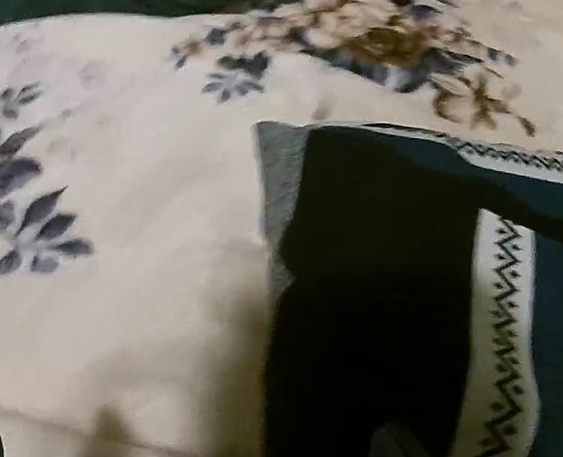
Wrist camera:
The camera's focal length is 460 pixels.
Along the camera's viewing axis, the point at <217, 22> is 275 mm out.
The distance between the camera and the point at <24, 233> comes out to 183 mm.
The range from the camera to the point at <115, 324> is 163 mm.
